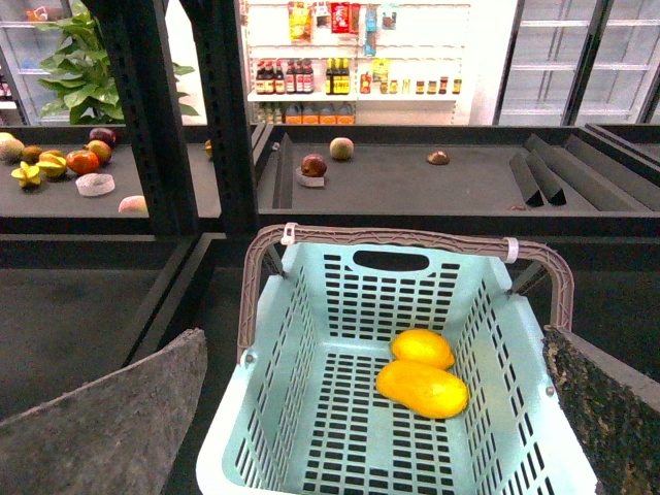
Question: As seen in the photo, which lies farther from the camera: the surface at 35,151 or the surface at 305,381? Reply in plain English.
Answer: Probably the surface at 35,151.

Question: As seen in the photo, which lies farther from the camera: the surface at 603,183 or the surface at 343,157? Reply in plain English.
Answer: Probably the surface at 343,157.

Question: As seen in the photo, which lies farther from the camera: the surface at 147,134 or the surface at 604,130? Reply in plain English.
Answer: Probably the surface at 604,130.

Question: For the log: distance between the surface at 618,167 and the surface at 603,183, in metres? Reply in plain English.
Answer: That's roughly 0.11 m.

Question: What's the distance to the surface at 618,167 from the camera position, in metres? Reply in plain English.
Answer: 1.21 m or so.

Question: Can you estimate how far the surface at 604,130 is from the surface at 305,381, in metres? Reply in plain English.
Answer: It's about 1.39 m.

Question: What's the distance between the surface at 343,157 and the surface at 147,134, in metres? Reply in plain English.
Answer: I'd say 0.86 m.

